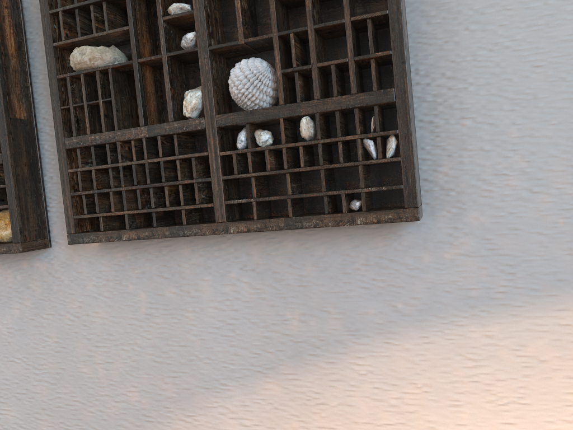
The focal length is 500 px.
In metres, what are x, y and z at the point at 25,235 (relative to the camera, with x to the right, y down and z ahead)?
(-0.37, 0.03, 0.71)

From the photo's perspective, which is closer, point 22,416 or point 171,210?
point 171,210

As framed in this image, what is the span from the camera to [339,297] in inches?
24.3

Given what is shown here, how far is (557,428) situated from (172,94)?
59 centimetres

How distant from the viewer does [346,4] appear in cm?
54

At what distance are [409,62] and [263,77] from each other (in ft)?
0.55

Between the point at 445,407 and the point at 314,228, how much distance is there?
0.86 ft

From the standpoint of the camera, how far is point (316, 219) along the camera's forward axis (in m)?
0.56

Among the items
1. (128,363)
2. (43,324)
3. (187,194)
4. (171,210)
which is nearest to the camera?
(187,194)

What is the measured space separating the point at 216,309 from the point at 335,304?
0.17 m

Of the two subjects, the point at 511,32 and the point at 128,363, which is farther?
the point at 128,363

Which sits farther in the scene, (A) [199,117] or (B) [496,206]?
(A) [199,117]

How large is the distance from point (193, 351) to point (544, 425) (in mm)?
438

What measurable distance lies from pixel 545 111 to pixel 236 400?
518 millimetres

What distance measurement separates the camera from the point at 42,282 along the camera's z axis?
77cm

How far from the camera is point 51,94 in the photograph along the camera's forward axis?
0.67 meters

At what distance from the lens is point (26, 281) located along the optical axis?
0.78 metres

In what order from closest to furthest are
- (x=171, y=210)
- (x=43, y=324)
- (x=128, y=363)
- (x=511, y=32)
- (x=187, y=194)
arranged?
(x=511, y=32)
(x=187, y=194)
(x=171, y=210)
(x=128, y=363)
(x=43, y=324)

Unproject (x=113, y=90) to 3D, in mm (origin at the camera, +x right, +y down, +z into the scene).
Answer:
(-222, -156, 637)

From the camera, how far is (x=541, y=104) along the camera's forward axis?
1.77 ft

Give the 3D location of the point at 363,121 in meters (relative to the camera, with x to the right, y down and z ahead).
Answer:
(0.09, -0.10, 0.57)

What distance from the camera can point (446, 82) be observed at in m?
0.57

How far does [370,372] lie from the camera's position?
0.61 metres
